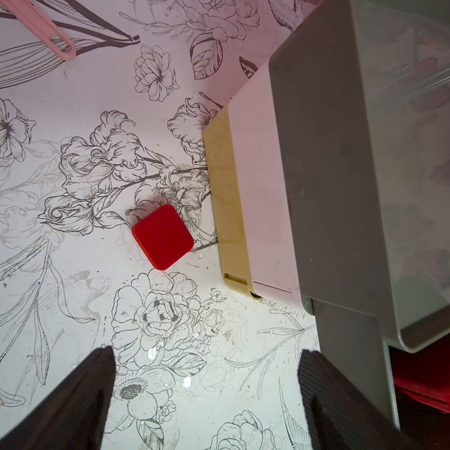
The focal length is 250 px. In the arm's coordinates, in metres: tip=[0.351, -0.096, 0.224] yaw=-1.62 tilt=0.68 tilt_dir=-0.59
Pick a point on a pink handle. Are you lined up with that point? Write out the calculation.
Pink handle: pixel (31, 21)
Spot straight below the gripper: (137, 286)
Error right in the image ≈ -0.114 m
Error up in the image ≈ 0.262 m
Image right, in the arm's axes = (cos(yaw), sin(yaw)) = (cos(-1.62), sin(-1.62)) = (-0.049, -0.999)
Image up, in the arm's axes = (-sin(yaw), cos(yaw)) = (0.999, -0.049)
Move = error right × image right + error up × image up = -0.114 × (-0.049, -0.999) + 0.262 × (0.999, -0.049) = (0.267, 0.101) m
Target = tip + move = (0.351, -0.096) + (0.267, 0.101) = (0.618, 0.005) m
Length of the move = √(0.267² + 0.101²) = 0.285 m
Lined up (within 0.02 m)? 0.285 ≥ 0.02, so no
